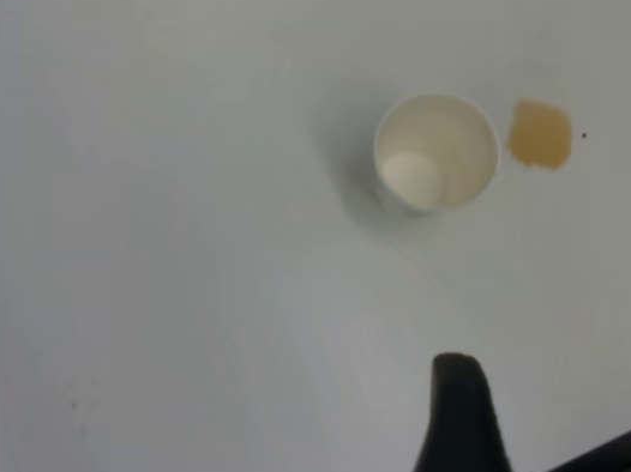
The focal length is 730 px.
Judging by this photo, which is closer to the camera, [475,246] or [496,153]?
[496,153]

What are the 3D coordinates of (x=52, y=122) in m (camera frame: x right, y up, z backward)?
(-0.218, 0.094, -0.625)

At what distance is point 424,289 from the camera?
61.4 cm

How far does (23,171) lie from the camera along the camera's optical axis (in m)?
0.617

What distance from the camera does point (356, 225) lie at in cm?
62.1

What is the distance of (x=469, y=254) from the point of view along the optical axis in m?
0.621

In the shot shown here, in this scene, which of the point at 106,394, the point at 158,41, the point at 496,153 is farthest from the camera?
the point at 158,41

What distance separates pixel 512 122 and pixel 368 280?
7.54 inches

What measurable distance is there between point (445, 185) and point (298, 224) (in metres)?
0.129

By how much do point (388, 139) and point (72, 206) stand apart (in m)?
0.263

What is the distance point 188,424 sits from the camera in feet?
1.925

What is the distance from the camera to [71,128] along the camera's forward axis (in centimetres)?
62.5

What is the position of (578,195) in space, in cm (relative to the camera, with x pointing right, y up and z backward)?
(23.0, 3.5, -63.4)

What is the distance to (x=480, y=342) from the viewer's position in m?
0.608

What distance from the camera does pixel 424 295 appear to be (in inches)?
24.13

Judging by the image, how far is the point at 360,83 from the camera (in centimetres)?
64.3

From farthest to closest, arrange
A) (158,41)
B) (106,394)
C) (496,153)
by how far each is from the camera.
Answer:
(158,41)
(106,394)
(496,153)

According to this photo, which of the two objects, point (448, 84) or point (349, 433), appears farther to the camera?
point (448, 84)

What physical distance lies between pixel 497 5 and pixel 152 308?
40.3 cm

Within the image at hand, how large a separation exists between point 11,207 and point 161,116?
0.141 m

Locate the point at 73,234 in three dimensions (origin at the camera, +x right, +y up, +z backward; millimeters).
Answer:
(-196, 1, -610)

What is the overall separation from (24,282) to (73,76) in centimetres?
17.7
